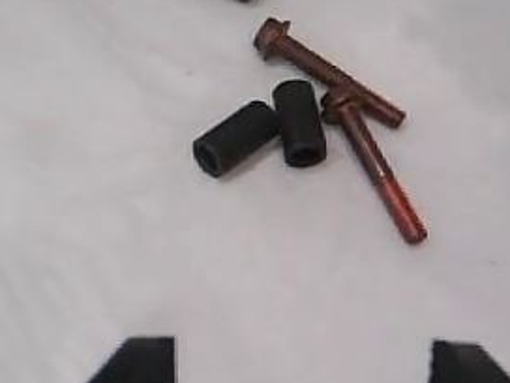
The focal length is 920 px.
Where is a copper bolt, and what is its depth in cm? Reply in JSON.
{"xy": [340, 106], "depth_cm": 38.7}
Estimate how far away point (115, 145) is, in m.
0.369
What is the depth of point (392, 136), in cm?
40.0
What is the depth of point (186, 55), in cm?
40.1
